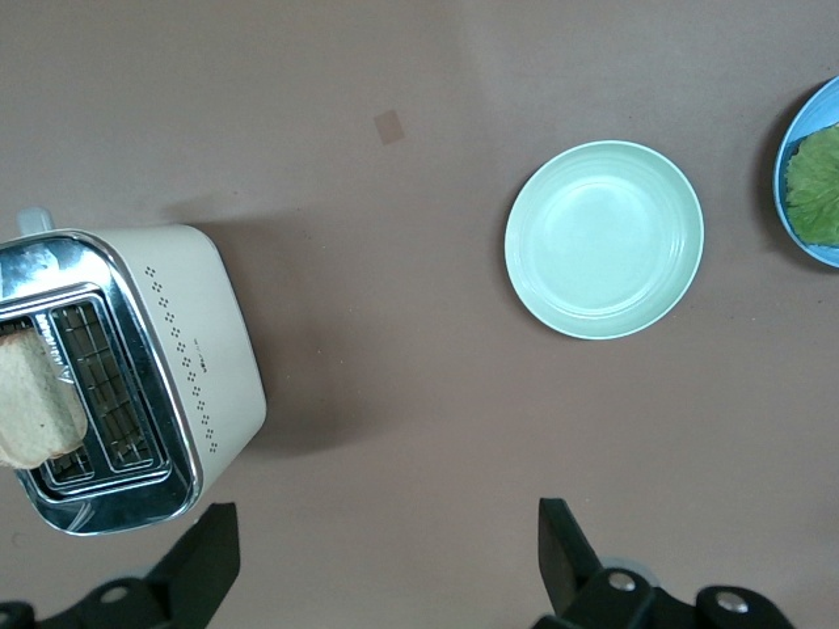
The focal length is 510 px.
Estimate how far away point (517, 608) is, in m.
0.627
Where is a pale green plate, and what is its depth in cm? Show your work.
Location: (604, 239)
Opposite edges: (532, 311), (676, 167)
Apparent size = sqrt((676 - 532)^2 + (311 - 167)^2) = 204 px
Real size: about 19.9 cm
Depth = focal length * real size / apparent size = 510 * 19.9 / 204 = 49.8 cm
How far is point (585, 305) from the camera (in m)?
0.538
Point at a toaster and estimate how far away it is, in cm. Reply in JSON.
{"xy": [133, 308], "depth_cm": 38.1}
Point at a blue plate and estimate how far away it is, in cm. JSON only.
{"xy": [819, 114], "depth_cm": 49.1}
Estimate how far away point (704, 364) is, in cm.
55.3
